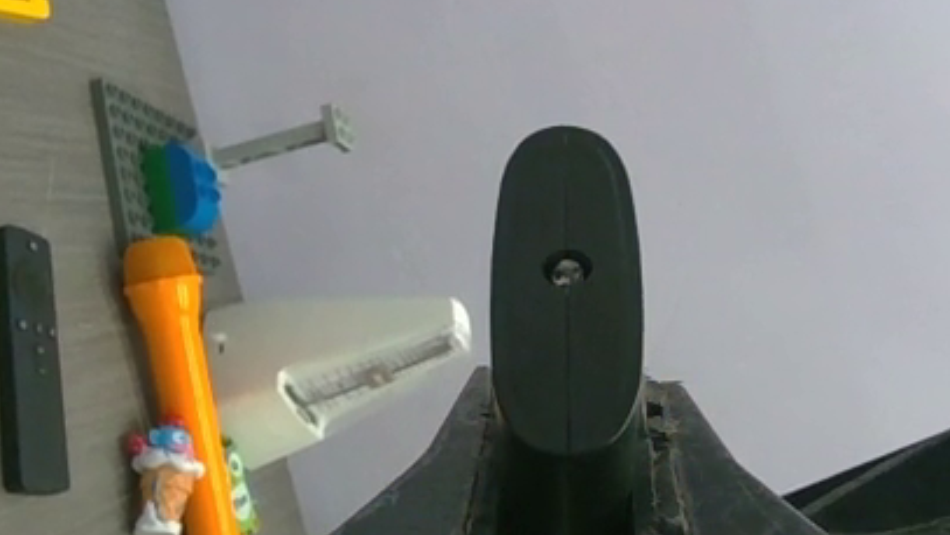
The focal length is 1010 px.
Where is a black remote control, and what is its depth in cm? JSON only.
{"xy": [24, 267], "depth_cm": 56.9}
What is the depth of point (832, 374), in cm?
88.2
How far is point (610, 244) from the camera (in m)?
0.100
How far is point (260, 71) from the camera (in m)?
0.909
